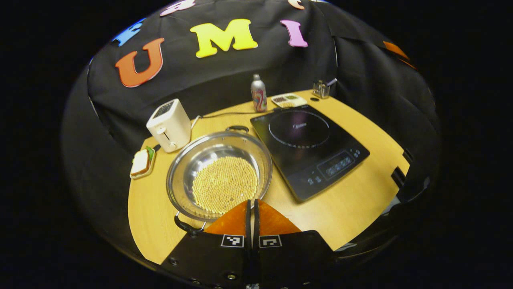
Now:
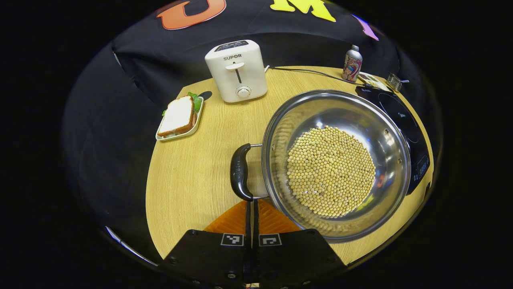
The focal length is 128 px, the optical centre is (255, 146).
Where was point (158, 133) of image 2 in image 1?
[131, 173]
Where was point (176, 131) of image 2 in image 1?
[140, 172]
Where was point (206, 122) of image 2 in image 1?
[157, 165]
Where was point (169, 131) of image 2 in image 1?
[137, 172]
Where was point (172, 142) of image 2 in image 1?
[140, 179]
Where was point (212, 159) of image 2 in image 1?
[158, 187]
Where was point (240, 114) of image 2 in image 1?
[173, 159]
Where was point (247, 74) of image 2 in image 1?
[172, 134]
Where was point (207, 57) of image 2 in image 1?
[147, 124]
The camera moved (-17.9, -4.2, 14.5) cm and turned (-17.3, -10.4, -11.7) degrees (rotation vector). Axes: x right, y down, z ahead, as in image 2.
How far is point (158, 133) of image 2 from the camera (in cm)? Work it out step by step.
Match in image 1: (131, 173)
Lens distortion: too large to triangulate
Estimated depth ≈ 25.5 cm
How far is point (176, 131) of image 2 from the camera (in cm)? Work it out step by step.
Match in image 1: (140, 172)
Lens distortion: too large to triangulate
Estimated depth ≈ 26.0 cm
